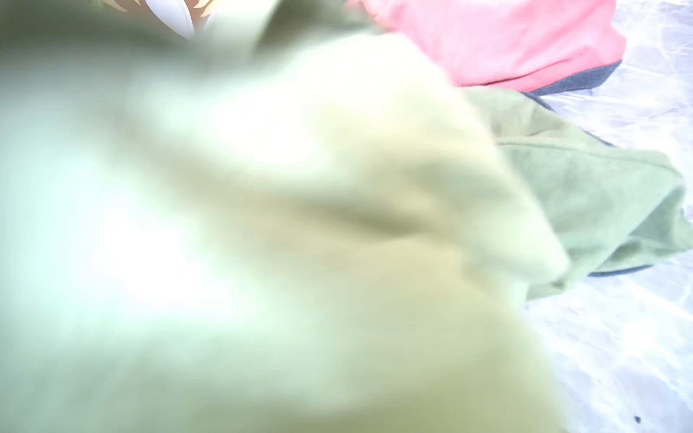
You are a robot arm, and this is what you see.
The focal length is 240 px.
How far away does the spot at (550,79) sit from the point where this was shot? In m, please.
That's 0.168 m.
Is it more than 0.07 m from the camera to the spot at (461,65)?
yes
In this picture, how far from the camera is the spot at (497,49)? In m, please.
About 0.157 m from the camera.
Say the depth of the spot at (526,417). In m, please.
It's roughly 0.062 m from the lens.
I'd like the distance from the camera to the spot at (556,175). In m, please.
I'd say 0.119 m.
